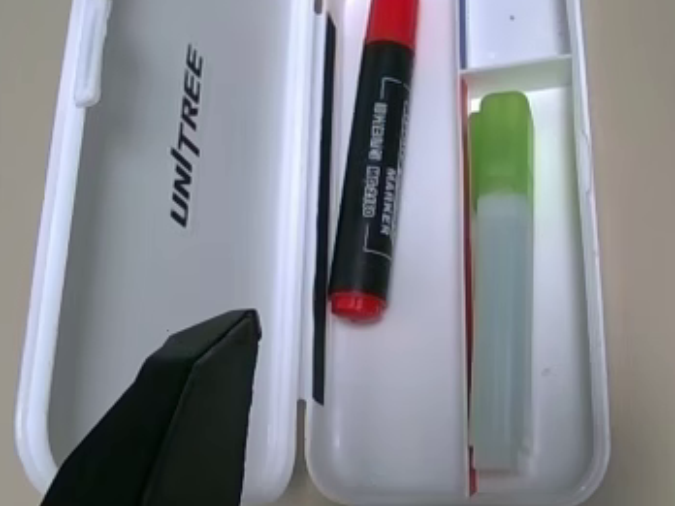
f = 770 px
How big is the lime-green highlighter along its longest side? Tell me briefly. I'd guess 111 mm.
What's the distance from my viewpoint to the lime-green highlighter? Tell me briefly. Roughly 216 mm.
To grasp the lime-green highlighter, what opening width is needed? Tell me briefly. Just about 17 mm.
